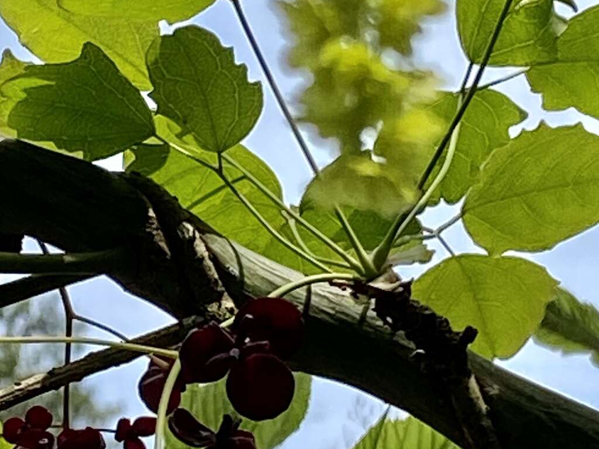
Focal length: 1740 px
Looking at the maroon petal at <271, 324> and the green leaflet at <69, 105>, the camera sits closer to the maroon petal.
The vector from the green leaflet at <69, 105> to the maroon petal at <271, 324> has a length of 13 cm.
